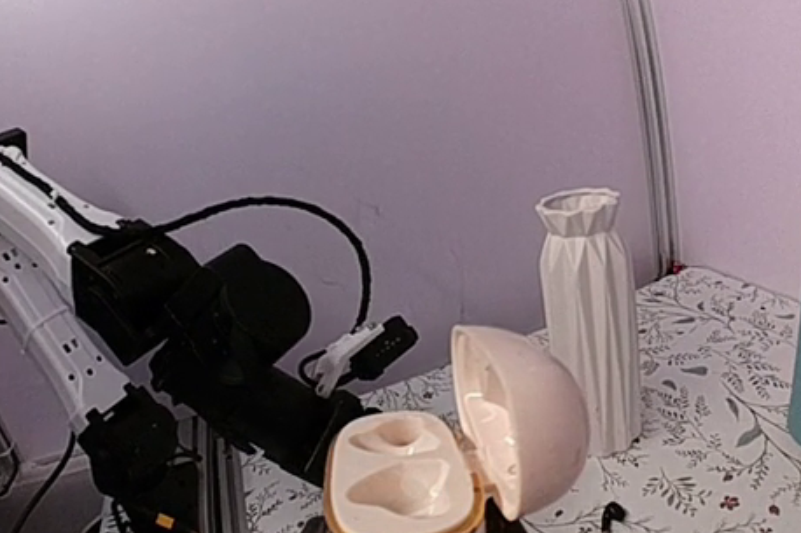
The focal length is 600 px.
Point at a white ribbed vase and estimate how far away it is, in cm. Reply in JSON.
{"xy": [585, 259], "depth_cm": 45.8}
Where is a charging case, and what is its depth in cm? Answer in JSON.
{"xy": [410, 486], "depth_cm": 7.8}
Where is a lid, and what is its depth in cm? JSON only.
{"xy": [522, 413], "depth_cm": 7.8}
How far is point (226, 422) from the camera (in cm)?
37.0
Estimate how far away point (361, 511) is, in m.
0.07
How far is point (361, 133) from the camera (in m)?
0.73
